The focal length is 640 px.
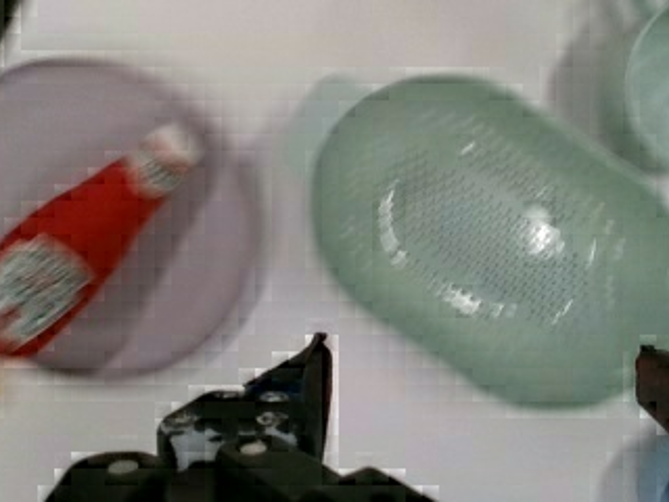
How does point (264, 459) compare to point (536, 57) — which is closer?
point (264, 459)

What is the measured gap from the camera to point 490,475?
458 millimetres

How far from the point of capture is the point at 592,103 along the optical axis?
1.505ft

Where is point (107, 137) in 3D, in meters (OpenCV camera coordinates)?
(-0.154, -0.078, 0.445)

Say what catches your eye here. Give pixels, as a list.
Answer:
- strainer (500, 237)

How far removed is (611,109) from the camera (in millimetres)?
442

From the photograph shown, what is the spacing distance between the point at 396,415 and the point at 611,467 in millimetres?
160

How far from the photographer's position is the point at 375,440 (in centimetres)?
45.8

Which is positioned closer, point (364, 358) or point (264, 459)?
point (264, 459)

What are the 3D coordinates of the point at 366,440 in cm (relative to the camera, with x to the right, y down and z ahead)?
(2.3, 13.4, 45.8)

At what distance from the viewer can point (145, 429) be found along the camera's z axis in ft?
1.488

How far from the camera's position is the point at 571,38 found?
458 millimetres

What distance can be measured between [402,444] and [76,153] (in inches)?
11.86

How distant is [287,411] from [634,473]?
43.0 cm

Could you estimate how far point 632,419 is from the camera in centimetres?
46.0

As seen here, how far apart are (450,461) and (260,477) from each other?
0.394 m

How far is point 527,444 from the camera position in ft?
1.505
